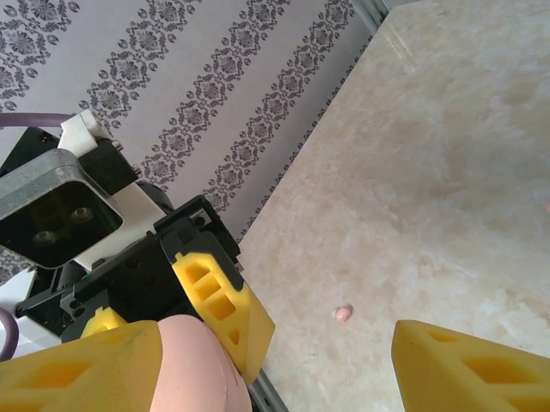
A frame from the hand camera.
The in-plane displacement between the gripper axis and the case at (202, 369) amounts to 0.03 m left and 0.03 m down.
